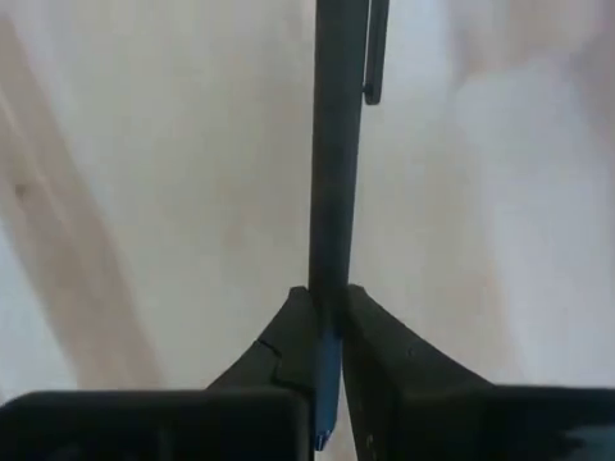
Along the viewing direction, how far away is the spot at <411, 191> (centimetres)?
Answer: 15.1 cm or so.
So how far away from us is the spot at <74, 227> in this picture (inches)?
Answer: 6.1 in, roughly.
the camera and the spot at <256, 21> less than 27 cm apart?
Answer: yep
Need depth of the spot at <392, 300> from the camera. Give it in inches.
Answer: Roughly 6.4 in from the viewpoint.
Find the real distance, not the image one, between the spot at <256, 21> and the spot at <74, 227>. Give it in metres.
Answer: It's about 0.101 m.
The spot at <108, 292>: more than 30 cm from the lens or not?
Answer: nope
